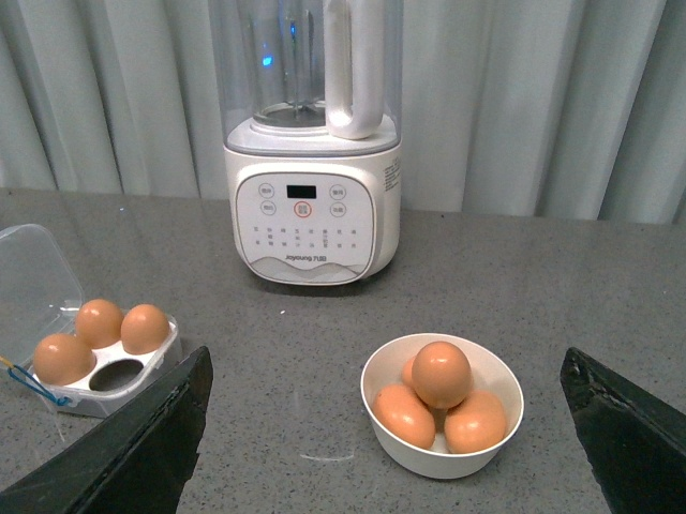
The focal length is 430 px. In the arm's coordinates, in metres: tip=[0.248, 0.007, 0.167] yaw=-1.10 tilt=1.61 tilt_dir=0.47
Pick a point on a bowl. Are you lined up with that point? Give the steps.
Bowl: pixel (435, 462)
Spot straight below the gripper: below the picture
Error right in the picture: about 0.050 m
Error up in the picture: about 0.114 m
Picture right, in the arm's axes = (cos(yaw), sin(yaw)) = (cos(-1.10), sin(-1.10)) = (0.454, -0.891)
Picture up, in the arm's axes = (-sin(yaw), cos(yaw)) = (0.891, 0.454)
Move = error right * picture right + error up * picture up = 0.050 * (0.454, -0.891) + 0.114 * (0.891, 0.454) = (0.124, 0.007) m
Goal = tip + move = (0.248, 0.007) + (0.124, 0.007) = (0.372, 0.014) m
Length of the move = sqrt(0.124^2 + 0.007^2) = 0.124 m
Lined up (within 0.02 m)? 0.124 >= 0.02, so no
